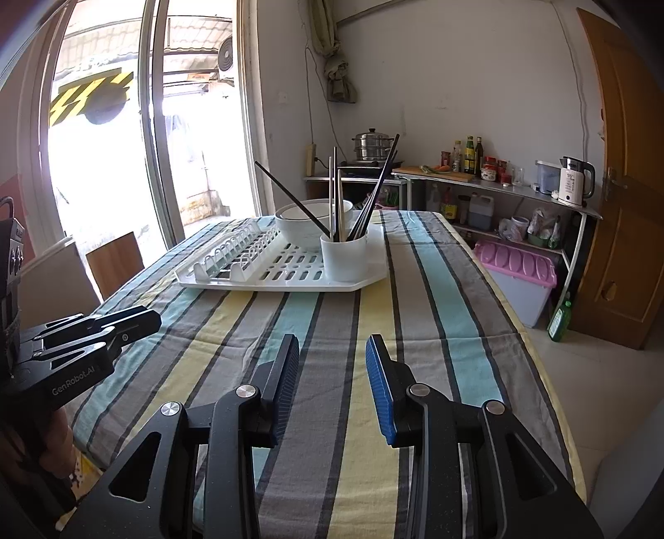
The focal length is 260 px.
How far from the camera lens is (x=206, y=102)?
95.08 inches

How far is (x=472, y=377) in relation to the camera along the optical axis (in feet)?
0.70

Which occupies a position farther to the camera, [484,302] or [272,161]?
[272,161]

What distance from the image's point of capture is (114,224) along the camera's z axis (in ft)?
3.10

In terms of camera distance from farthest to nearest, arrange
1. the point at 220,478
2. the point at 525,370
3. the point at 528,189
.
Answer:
1. the point at 528,189
2. the point at 525,370
3. the point at 220,478

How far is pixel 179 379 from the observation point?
0.767ft

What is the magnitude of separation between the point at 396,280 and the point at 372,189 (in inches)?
52.51

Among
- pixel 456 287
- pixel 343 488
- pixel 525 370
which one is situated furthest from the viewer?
pixel 456 287

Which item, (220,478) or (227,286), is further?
(227,286)

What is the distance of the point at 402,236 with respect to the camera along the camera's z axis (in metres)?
0.54

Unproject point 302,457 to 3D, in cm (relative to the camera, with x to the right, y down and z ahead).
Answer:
(-2.2, 14.2, 16.5)

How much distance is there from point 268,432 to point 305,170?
5.874 feet

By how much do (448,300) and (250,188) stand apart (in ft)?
5.11

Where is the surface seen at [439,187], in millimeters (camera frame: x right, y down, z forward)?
(709, -589, 1477)

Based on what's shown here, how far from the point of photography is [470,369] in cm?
22.3

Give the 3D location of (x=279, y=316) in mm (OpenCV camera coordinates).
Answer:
(-66, 49, 329)

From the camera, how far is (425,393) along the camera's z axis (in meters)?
0.07

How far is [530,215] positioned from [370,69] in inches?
60.59

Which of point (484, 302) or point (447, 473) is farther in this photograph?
point (484, 302)

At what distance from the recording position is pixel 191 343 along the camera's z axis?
289 mm

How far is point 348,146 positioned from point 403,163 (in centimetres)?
47.7

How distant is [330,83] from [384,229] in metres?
1.69

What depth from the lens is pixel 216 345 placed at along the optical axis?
0.28 m
